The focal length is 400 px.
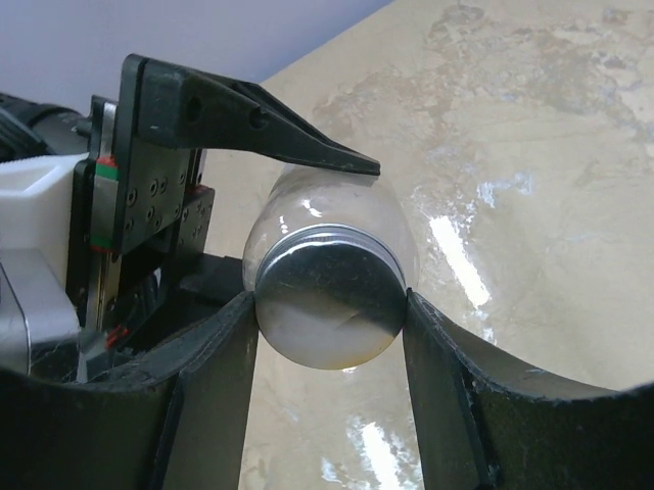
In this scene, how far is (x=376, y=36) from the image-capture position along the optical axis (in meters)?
0.576

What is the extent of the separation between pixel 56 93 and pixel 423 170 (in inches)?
21.19

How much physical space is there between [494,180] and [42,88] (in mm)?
626

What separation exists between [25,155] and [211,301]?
0.289 feet

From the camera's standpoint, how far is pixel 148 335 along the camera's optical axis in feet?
0.503

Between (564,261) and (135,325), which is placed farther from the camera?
(564,261)

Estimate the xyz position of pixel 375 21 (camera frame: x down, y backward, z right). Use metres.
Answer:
(-0.337, -0.586, 0.059)

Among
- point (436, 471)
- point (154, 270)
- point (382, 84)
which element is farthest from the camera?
point (382, 84)

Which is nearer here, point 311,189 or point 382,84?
point 311,189

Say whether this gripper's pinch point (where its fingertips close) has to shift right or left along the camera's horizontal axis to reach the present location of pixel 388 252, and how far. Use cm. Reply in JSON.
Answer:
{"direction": "right", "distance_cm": 2.0}

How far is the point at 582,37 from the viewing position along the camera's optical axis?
461 millimetres

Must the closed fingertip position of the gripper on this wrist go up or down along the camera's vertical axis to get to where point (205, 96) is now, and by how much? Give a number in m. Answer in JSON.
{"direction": "up", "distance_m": 0.065}

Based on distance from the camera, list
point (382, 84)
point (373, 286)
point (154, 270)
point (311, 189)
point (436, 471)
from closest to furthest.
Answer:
point (436, 471) → point (373, 286) → point (311, 189) → point (154, 270) → point (382, 84)

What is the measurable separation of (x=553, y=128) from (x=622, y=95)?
0.244ft

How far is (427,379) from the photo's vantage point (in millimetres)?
110

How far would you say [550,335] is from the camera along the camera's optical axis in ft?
1.236

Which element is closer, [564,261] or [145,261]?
[145,261]

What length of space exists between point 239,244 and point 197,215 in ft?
1.149

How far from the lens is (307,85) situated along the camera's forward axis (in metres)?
0.595

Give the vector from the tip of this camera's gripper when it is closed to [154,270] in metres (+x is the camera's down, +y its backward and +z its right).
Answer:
(-0.010, -0.028, -0.078)

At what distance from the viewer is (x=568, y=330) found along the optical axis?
0.373m

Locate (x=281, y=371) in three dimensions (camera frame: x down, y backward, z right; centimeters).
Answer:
(13.8, -46.4, -6.2)

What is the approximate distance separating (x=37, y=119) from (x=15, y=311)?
0.104 m

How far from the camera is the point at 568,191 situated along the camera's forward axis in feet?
1.352

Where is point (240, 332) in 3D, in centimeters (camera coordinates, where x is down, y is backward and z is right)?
(2.3, -11.3, -2.7)

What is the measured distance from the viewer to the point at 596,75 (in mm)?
441

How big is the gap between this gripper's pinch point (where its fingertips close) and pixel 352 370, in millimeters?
306
